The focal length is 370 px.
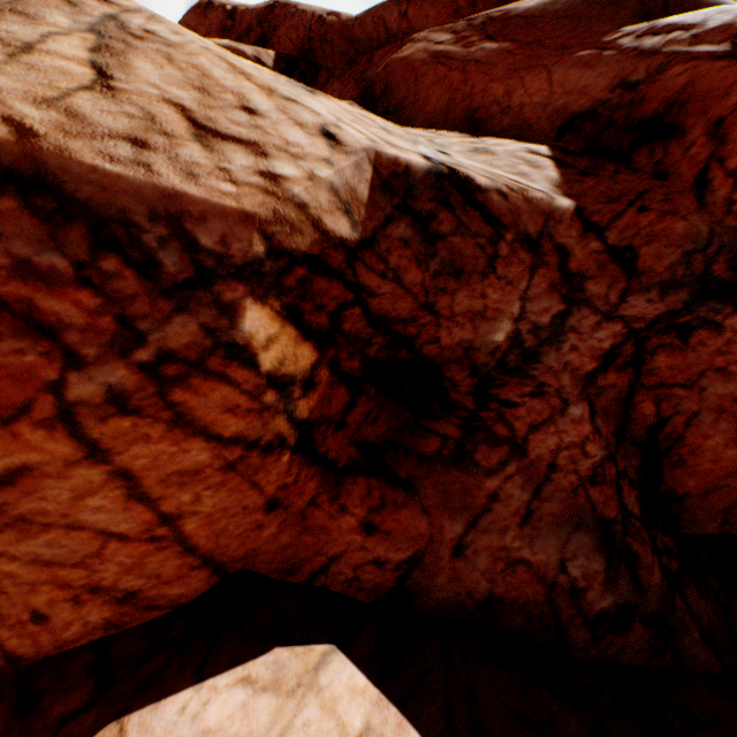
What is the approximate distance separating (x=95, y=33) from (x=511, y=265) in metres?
5.35

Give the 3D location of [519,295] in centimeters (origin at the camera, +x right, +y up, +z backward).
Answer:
(200, 97, -487)

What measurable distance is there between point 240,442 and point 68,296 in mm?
1794

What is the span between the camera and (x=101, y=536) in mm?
3279

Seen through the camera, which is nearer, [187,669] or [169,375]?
[169,375]

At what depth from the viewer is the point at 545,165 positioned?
5938 mm

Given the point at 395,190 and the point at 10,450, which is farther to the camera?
the point at 395,190

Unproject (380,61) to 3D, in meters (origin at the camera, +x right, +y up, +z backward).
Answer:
(0.37, 9.51, -11.41)

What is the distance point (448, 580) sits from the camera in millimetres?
4391

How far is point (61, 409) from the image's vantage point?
289 centimetres

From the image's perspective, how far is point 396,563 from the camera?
4383mm

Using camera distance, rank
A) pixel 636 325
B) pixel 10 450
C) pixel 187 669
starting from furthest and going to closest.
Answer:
pixel 636 325 > pixel 187 669 > pixel 10 450

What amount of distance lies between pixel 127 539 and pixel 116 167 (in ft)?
10.6

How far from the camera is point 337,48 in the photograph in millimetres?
13328

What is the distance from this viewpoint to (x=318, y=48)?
1364 cm

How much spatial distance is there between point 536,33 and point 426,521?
10991 millimetres

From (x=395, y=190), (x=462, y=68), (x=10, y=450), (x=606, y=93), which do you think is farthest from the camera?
(x=462, y=68)

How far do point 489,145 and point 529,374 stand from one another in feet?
13.4

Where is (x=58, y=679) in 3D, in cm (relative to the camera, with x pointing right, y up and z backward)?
(-292, -294, -347)

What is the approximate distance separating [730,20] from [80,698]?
12279 mm

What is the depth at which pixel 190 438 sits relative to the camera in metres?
3.20

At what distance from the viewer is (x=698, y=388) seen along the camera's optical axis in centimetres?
500

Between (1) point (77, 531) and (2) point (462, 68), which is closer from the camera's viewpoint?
(1) point (77, 531)
